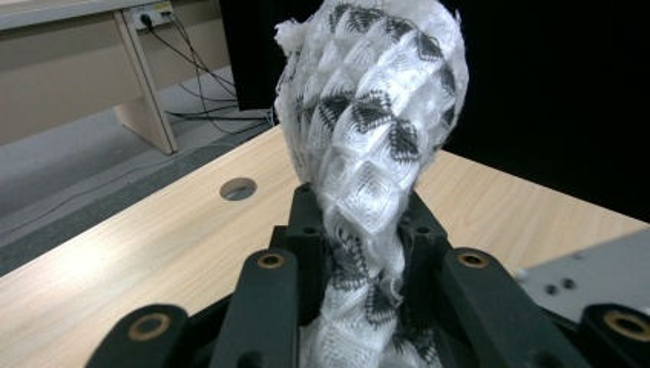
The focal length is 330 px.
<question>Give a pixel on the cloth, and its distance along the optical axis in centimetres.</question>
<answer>368,144, 7.5 cm</answer>
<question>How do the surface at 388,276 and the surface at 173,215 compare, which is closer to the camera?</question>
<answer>the surface at 388,276</answer>
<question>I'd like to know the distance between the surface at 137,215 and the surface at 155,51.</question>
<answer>128.7 cm</answer>
